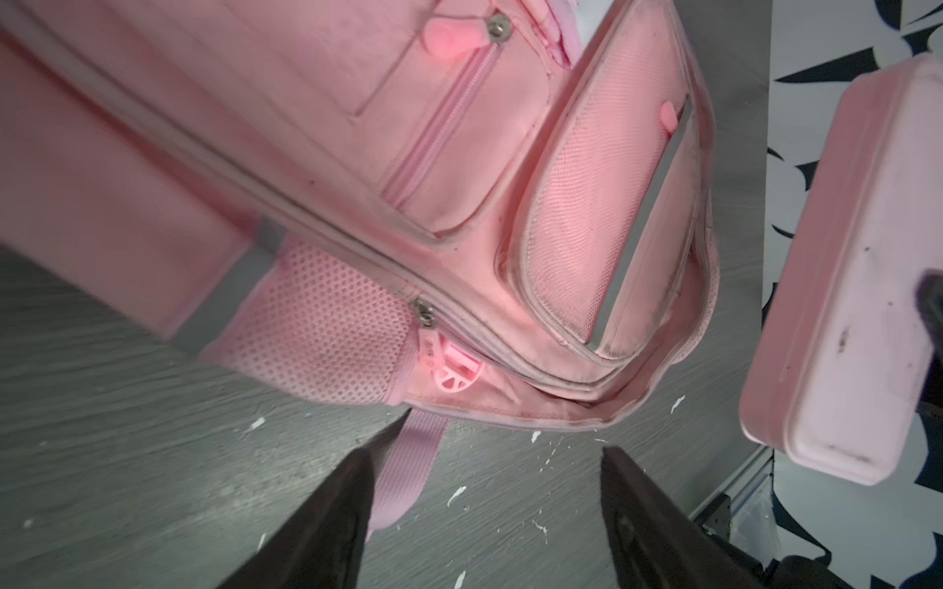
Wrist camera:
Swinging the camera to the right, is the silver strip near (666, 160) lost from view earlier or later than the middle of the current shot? later
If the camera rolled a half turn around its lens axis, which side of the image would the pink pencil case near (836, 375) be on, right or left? left
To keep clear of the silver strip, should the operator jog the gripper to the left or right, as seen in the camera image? left
